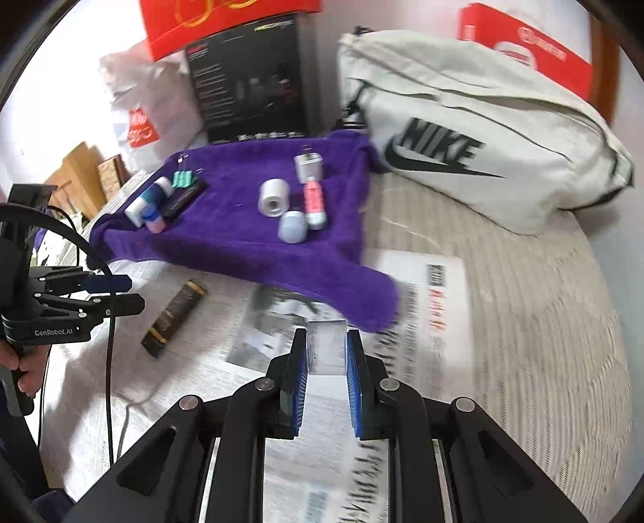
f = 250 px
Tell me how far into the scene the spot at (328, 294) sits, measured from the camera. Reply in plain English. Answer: Estimated at 177 mm.
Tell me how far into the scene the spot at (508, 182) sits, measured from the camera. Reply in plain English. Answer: Estimated at 187 mm.
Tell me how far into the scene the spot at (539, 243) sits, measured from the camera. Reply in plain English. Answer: Estimated at 215 mm.
